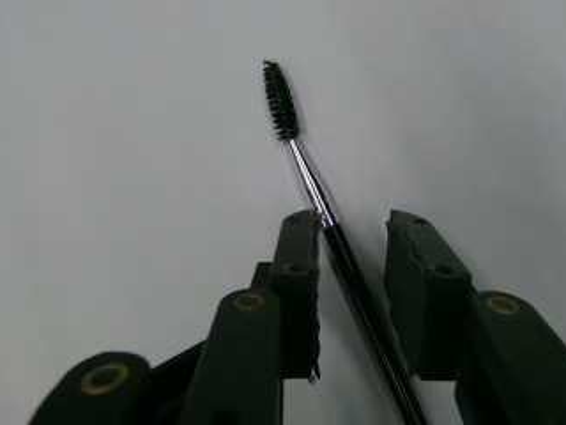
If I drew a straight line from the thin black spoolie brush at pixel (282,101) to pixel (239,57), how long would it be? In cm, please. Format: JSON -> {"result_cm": 2}
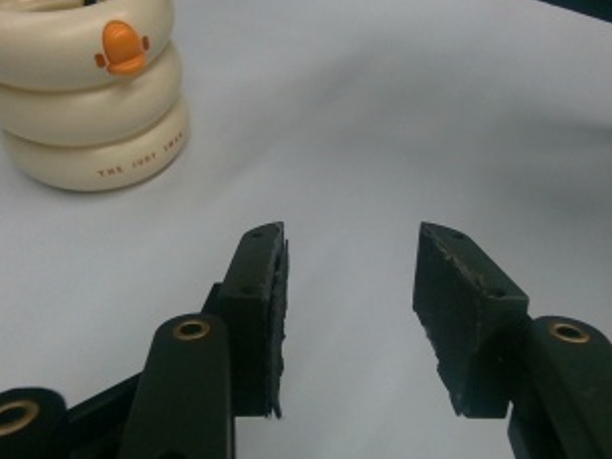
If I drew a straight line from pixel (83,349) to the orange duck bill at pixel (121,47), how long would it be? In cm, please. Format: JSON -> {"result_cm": 13}
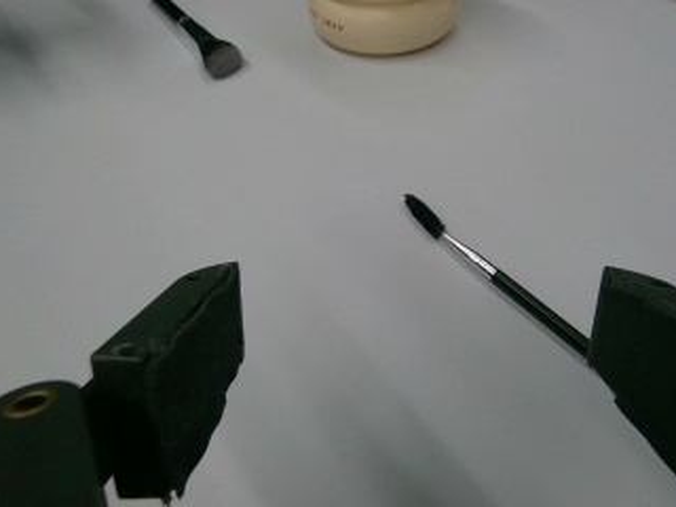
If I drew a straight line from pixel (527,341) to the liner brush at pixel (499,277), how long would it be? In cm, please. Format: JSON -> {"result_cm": 3}
